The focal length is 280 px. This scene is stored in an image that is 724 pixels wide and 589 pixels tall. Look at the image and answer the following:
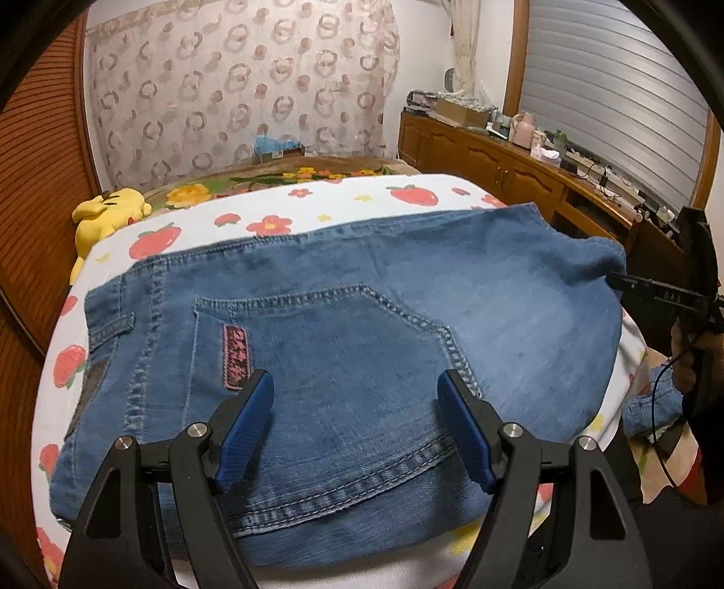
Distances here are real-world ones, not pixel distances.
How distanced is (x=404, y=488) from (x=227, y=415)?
75mm

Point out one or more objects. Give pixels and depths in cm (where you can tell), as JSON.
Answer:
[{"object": "folded pants", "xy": [343, 344], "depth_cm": 16.5}, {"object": "yellow plush toy", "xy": [111, 212]}, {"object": "strawberry-print blanket", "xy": [407, 193], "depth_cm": 38.2}]

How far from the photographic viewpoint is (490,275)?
0.235m

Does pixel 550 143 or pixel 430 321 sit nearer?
pixel 430 321

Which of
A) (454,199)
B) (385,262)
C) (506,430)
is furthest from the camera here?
(454,199)

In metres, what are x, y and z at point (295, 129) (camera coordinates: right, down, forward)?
(-0.401, -1.215, 1.630)

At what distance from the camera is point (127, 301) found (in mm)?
155

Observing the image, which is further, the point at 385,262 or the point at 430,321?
the point at 385,262

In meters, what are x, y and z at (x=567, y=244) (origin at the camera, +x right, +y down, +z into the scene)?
(0.261, -0.075, 0.263)

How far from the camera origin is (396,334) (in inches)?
6.89

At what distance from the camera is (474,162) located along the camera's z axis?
138.3 centimetres

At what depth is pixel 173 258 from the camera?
0.182 meters

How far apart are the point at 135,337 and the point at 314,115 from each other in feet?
6.459

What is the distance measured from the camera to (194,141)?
1374 millimetres

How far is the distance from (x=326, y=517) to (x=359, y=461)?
0.095ft

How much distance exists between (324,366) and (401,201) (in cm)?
28.2

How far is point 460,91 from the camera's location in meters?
1.424

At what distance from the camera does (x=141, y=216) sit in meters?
0.752
